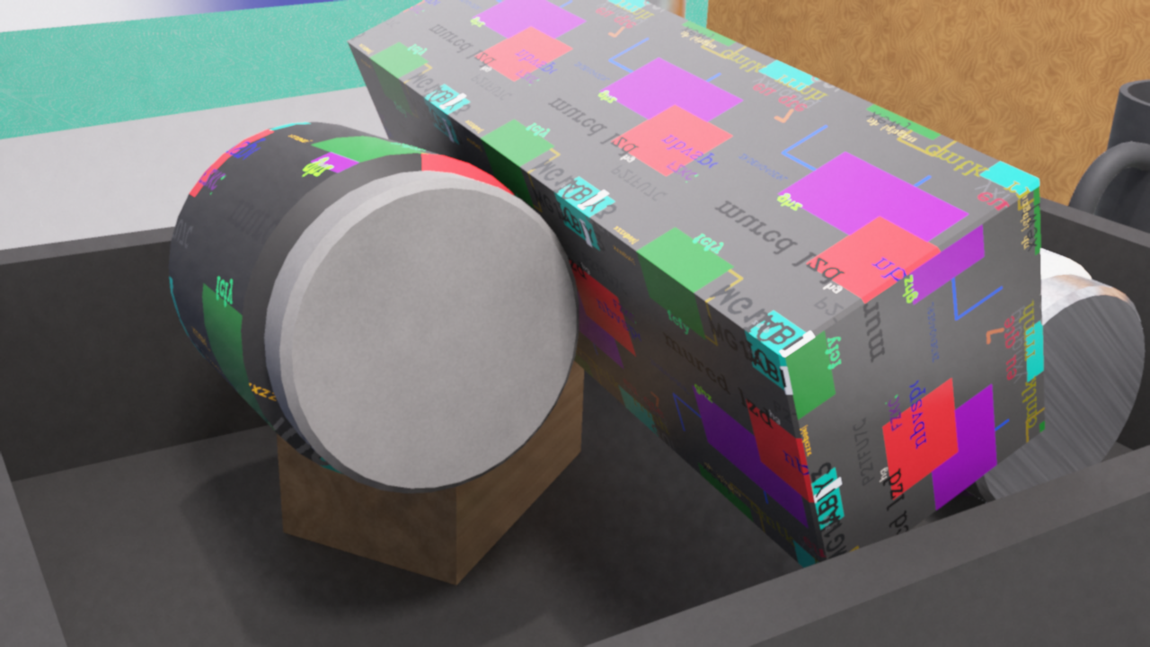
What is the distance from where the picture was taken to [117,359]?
0.39 metres

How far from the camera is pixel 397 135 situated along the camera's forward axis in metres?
0.38

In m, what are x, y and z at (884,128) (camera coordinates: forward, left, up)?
(0.264, -0.067, 0.042)

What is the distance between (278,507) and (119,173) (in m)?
0.39

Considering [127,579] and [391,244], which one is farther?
[127,579]

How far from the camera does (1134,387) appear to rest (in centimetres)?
38.7

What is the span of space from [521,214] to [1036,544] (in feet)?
0.42

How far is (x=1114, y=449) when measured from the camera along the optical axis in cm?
43.2

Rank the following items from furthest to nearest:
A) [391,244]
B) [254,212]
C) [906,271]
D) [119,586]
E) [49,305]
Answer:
1. [49,305]
2. [119,586]
3. [254,212]
4. [391,244]
5. [906,271]

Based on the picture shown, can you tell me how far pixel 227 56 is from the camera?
416.7 centimetres

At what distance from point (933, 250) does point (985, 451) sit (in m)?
0.06

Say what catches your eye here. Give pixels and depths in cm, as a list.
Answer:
- jar [375,303]: 26.5 cm

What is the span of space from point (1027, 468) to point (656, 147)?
0.561 ft

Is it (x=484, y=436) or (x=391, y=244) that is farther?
(x=484, y=436)

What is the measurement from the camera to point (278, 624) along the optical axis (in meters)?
0.33

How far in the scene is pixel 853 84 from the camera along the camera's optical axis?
1.09 meters

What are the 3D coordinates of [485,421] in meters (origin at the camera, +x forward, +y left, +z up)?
(0.287, 0.021, -0.023)

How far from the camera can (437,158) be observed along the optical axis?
28.6cm
